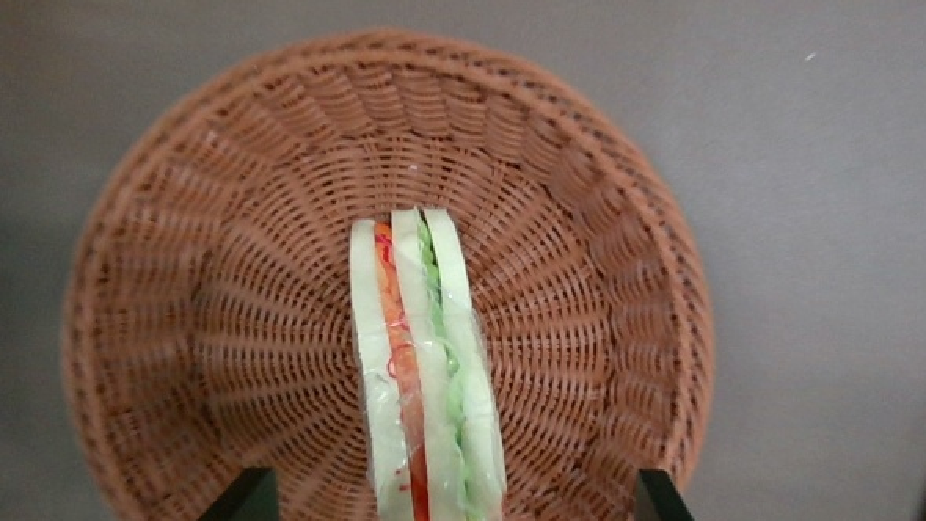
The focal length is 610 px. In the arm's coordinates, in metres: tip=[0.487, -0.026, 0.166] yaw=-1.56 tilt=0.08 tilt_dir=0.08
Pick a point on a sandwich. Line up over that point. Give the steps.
Sandwich: at (437, 468)
Where the gripper would land: (473, 414)
Offset right in the image ≈ -0.012 m
Offset up in the image ≈ -0.015 m
Image right, in the arm's axes = (cos(yaw), sin(yaw)) = (cos(-1.56), sin(-1.56)) = (0.011, -1.000)
Image up, in the arm's axes = (-sin(yaw), cos(yaw)) = (1.000, 0.011)
Move = offset right * image right + offset up * image up = -0.012 * (0.011, -1.000) + (-0.015) * (1.000, 0.011) = (-0.015, 0.012) m
New position = tip + move = (0.487, -0.026) + (-0.015, 0.012) = (0.472, -0.014) m
Distance to move = sqrt((-0.015)^2 + 0.012^2) = 0.019 m
Lined up before the move (within 0.02 m)? 0.019 < 0.02, so yes
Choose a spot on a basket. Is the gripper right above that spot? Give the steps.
Basket: at (211, 363)
Where the gripper would land: (473, 414)
Offset right in the image ≈ -0.143 m
Offset up in the image ≈ 0.001 m
Image right, in the arm's axes = (cos(yaw), sin(yaw)) = (cos(-1.56), sin(-1.56)) = (0.011, -1.000)
Image up, in the arm's axes = (-sin(yaw), cos(yaw)) = (1.000, 0.011)
Move = offset right * image right + offset up * image up = -0.143 * (0.011, -1.000) + 0.001 * (1.000, 0.011) = (-0.001, 0.143) m
New position = tip + move = (0.487, -0.026) + (-0.001, 0.143) = (0.486, 0.117) m
Distance to move = sqrt((-0.001)^2 + 0.143^2) = 0.143 m
Lined up (within 0.02 m)? 0.143 >= 0.02, so no
